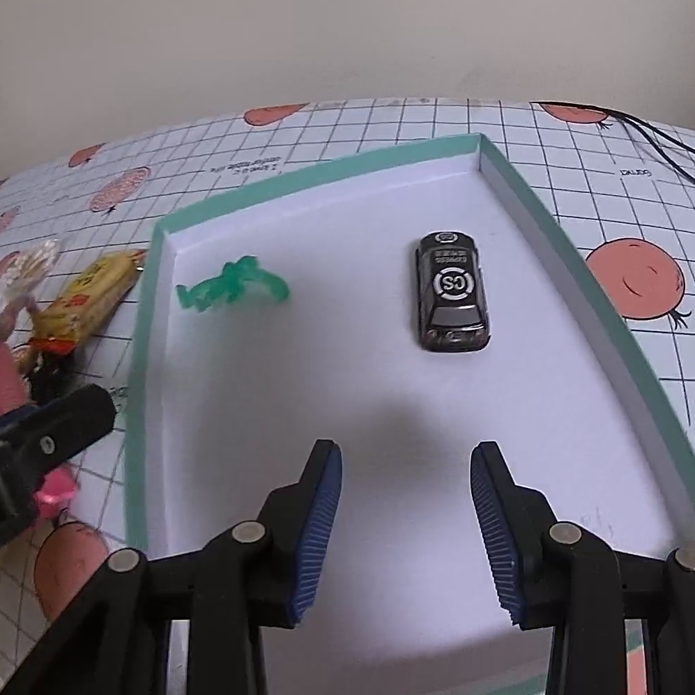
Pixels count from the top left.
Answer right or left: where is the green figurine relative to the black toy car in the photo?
Left

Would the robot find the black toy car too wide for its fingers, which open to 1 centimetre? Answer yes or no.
Yes

